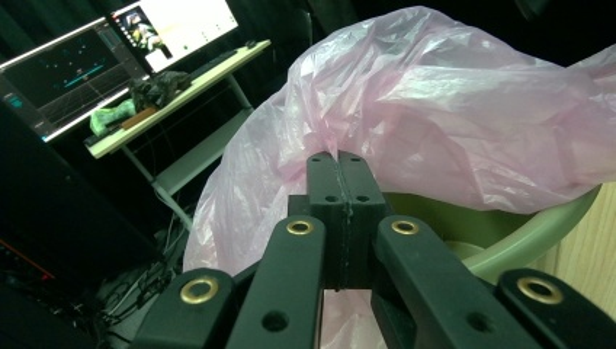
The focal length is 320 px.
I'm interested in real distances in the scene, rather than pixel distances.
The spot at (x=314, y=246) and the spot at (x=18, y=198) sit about 1824 millimetres from each other.
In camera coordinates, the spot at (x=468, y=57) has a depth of 159 millimetres.
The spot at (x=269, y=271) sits 60 millimetres from the camera.
